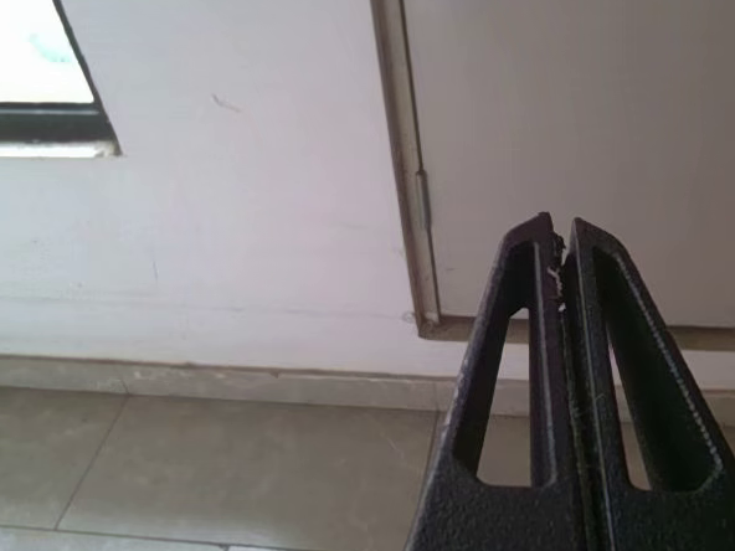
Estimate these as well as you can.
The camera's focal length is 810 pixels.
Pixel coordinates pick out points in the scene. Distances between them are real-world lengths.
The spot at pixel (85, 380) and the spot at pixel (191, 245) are 442 millimetres apart.
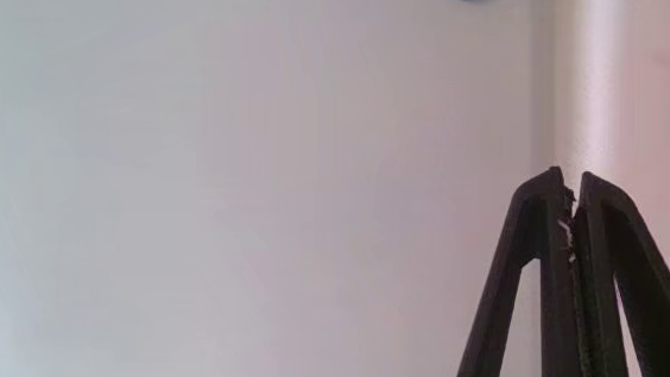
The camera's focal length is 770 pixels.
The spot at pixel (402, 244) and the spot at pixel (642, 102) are 212 millimetres apart.
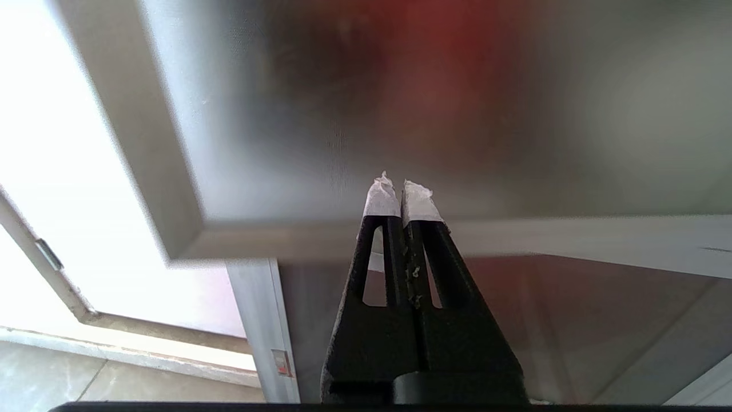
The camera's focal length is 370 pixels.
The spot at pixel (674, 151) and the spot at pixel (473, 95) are 157 millimetres apart.
